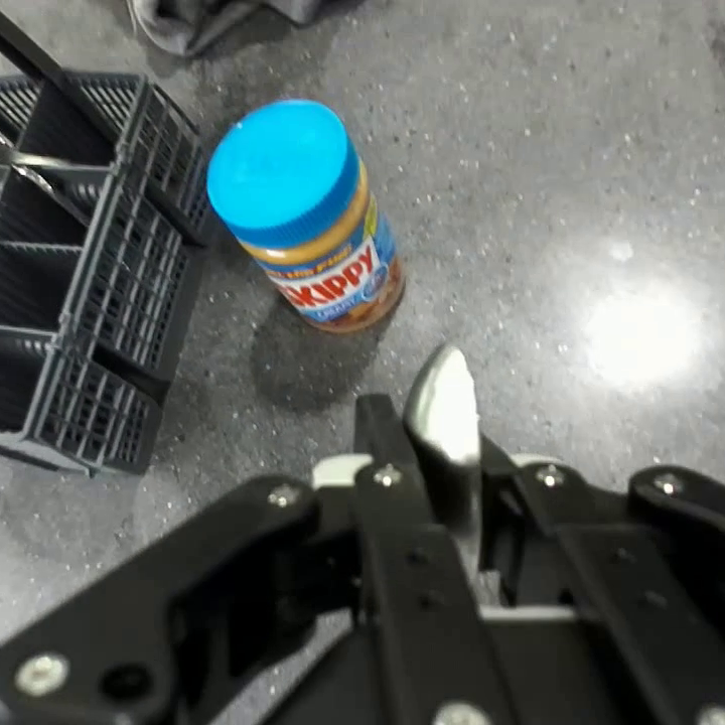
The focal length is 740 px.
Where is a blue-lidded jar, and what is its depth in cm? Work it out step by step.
Location: (282, 171)
Edge pixels: (246, 251), (369, 190)
Span in pixels = sqrt((369 - 246)^2 + (251 - 190)^2) = 137 px
Actual span: about 6.4 cm
Distance from the camera = focal length * actual span / span in pixels = 740 * 6.4 / 137 = 34.6 cm
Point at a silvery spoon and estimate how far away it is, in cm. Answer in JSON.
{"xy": [446, 404], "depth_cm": 15.5}
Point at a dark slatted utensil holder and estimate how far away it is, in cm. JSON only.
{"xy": [131, 283], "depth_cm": 42.0}
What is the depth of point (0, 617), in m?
0.466
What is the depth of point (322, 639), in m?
0.390
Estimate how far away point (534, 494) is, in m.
0.123
